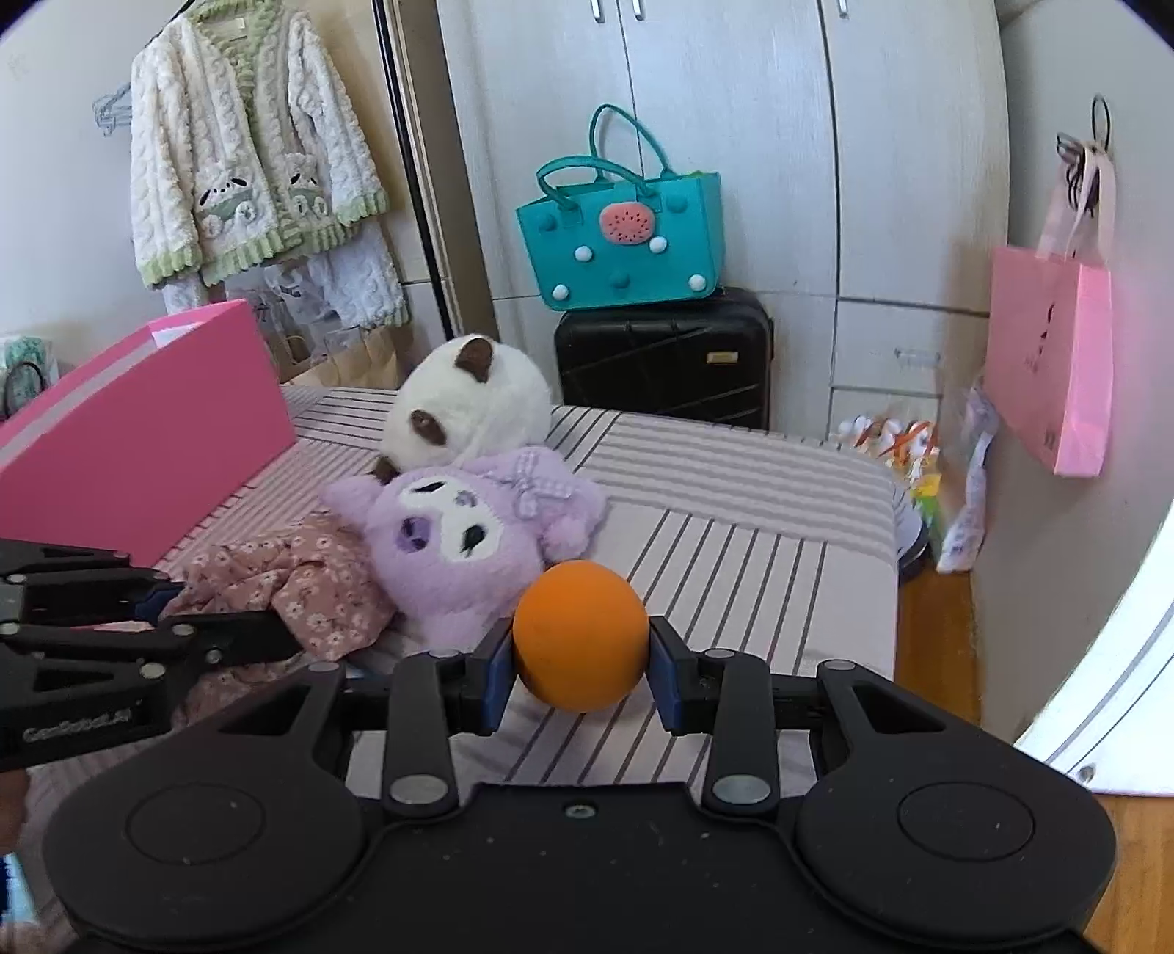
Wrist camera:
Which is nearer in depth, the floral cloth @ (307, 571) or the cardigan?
floral cloth
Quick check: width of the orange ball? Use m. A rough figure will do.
0.03
